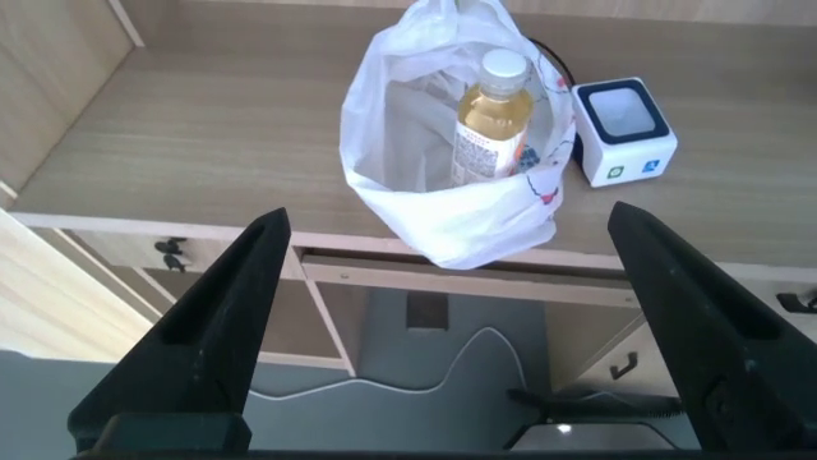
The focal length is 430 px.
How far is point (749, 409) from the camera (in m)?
0.075
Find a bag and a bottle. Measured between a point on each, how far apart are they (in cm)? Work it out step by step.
Bag: pixel (469, 224), depth ≈ 35.8 cm
Bottle: pixel (494, 110), depth ≈ 34.0 cm
Difference in the image plane ≈ 9.2 cm
Depth difference = 35.8 - 34.0 = 1.8 cm
Distance = sqrt(difference in the image plane^2 + depth difference^2) = sqrt(9.2^2 + 1.8^2) = 9.4 cm
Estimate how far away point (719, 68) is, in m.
0.595
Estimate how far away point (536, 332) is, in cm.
106.5
